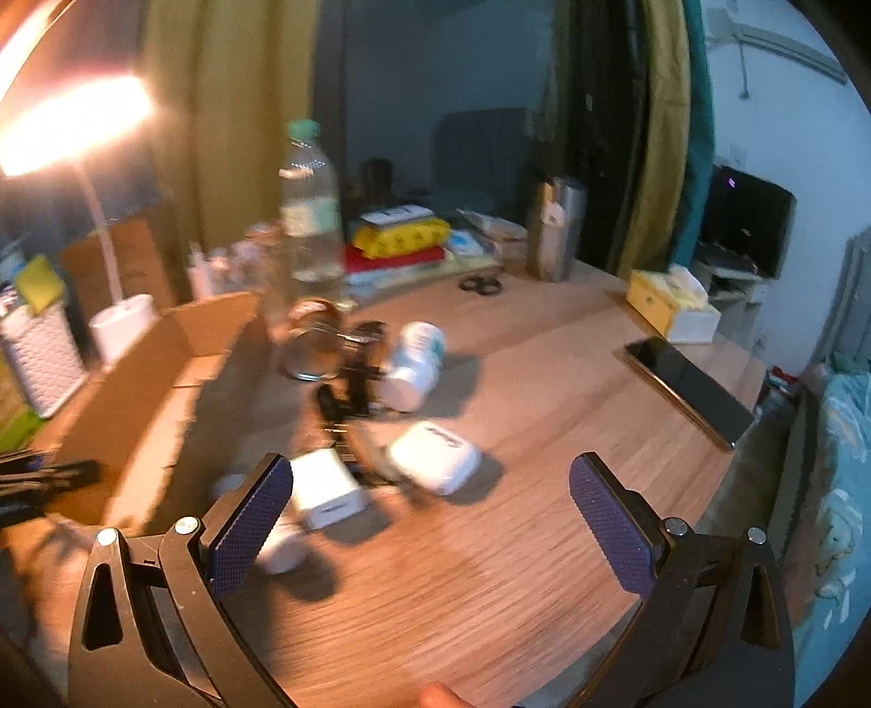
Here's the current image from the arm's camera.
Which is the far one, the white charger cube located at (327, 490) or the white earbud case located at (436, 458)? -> The farther one is the white earbud case.
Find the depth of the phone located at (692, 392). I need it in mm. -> The camera is 254 mm from the phone located at (692, 392).
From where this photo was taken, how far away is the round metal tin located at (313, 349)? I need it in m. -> It's roughly 0.282 m from the lens.
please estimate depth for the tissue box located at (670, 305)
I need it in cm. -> About 32.8 cm.
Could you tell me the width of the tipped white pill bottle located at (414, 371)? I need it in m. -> Close to 0.042 m.
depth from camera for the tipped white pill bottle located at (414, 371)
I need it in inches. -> Maybe 9.8 in.
